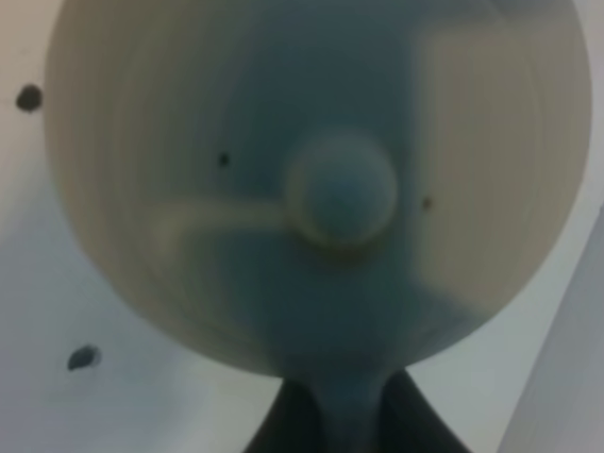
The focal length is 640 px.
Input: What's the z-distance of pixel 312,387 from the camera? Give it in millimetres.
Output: approximately 109 millimetres
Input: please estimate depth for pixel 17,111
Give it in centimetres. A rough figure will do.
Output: approximately 15 centimetres
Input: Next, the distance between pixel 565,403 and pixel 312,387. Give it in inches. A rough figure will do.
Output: approximately 14 inches
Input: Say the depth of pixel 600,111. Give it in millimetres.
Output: approximately 296 millimetres
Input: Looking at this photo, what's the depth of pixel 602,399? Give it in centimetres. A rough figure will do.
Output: approximately 39 centimetres
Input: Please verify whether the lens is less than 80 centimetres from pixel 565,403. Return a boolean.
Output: true
